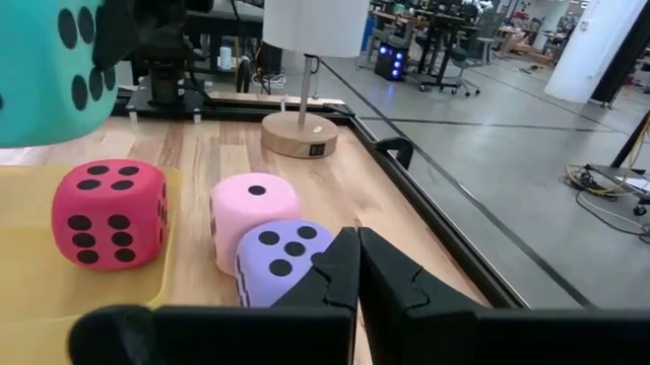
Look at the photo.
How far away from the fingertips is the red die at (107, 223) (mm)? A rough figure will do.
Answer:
Looks like 259 millimeters.
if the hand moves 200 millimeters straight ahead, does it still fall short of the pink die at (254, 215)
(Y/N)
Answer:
N
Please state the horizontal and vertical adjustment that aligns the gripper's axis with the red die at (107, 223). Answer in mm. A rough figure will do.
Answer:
Move 196 millimeters left and 74 millimeters down.
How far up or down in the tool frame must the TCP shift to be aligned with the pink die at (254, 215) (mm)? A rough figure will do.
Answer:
Shift 73 millimeters down.
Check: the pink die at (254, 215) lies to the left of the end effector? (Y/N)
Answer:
Y
